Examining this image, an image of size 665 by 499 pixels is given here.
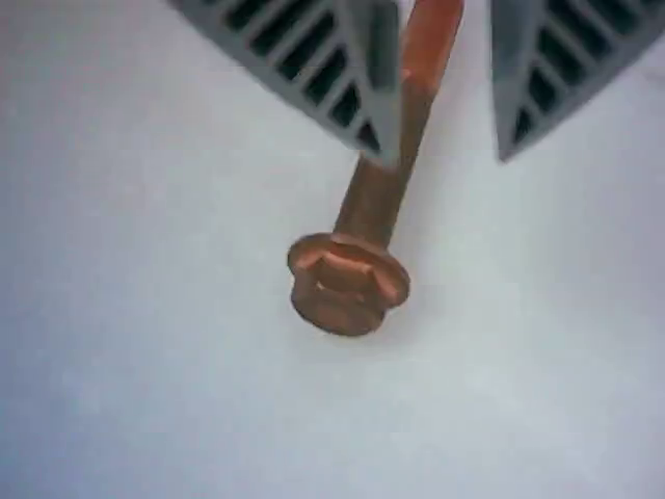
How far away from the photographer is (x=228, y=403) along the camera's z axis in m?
0.225

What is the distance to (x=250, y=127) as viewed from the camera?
0.580ft

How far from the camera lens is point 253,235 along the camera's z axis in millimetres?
193

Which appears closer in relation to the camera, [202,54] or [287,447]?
[202,54]

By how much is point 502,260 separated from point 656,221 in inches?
2.26

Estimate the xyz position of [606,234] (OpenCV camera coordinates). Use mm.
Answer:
(106, -6, 182)

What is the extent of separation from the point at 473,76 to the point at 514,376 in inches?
5.05

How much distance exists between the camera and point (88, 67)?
0.172m

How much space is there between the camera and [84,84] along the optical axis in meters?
0.175

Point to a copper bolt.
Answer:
(352,274)

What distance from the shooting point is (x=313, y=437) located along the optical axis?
0.229 meters

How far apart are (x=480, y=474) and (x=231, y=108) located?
0.203 meters

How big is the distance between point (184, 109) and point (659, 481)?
0.268 m

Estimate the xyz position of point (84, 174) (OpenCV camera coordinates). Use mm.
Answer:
(-98, -30, 187)

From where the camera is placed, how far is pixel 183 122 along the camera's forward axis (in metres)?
0.178

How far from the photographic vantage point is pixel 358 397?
0.716 ft
